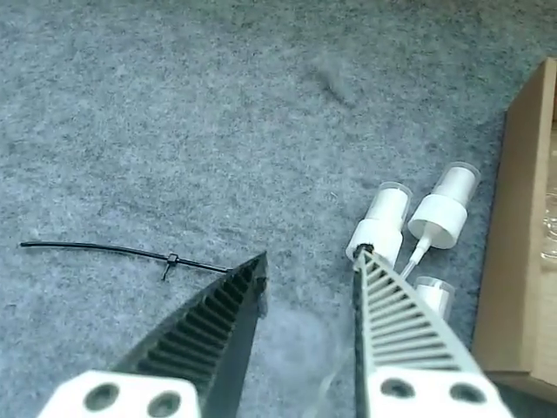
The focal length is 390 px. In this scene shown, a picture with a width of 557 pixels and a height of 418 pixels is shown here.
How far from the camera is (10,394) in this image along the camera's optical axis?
0.17 m

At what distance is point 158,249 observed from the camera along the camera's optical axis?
196 millimetres

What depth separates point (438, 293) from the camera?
173 millimetres

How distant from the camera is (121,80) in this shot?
9.18 inches

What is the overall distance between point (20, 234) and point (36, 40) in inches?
5.03

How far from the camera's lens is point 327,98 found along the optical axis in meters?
0.23

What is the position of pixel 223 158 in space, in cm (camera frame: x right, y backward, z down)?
(-3.0, -21.4, -2.7)

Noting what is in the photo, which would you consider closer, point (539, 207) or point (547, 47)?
point (539, 207)

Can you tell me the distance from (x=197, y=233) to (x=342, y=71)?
0.13 metres

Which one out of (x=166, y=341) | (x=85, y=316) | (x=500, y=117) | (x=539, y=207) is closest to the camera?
(x=166, y=341)

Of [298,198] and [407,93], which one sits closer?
[298,198]

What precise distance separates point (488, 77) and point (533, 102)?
5.0 cm

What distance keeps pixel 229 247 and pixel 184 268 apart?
0.078 ft

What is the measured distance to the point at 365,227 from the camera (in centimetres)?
18.1

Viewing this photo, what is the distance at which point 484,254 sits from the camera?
19.6 cm

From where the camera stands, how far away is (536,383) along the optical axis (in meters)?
0.14

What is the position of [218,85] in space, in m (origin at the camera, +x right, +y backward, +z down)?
(-0.035, -0.232, -0.073)

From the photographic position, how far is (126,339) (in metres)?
0.18

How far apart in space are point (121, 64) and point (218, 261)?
138mm

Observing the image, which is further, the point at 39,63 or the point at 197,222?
the point at 39,63

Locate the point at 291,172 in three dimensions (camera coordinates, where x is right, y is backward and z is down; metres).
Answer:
(0.007, -0.211, -0.019)

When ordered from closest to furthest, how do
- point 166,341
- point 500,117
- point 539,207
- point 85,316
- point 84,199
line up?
point 166,341, point 539,207, point 85,316, point 84,199, point 500,117

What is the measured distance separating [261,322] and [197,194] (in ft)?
0.24
